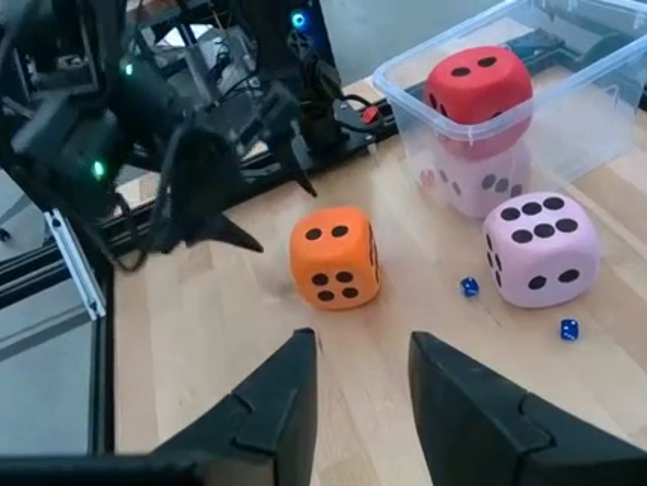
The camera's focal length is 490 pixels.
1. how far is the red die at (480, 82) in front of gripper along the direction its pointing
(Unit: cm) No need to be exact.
38 centimeters.
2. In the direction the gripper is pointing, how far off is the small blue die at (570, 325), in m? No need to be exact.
0.29 meters.
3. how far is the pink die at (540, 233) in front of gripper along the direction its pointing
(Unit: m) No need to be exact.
0.31 meters.
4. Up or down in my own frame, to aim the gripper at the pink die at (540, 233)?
Down.
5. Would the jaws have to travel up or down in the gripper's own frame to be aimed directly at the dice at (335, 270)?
Down.
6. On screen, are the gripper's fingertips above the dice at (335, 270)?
Nope.
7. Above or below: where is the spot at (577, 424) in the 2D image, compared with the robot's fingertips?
Below.
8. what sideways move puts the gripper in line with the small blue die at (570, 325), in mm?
209 millimeters right.
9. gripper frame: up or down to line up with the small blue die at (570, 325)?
Down.
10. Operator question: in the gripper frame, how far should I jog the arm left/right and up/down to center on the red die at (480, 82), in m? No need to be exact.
0.13 meters right, 0.06 meters up.
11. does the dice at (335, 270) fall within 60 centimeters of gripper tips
Yep.
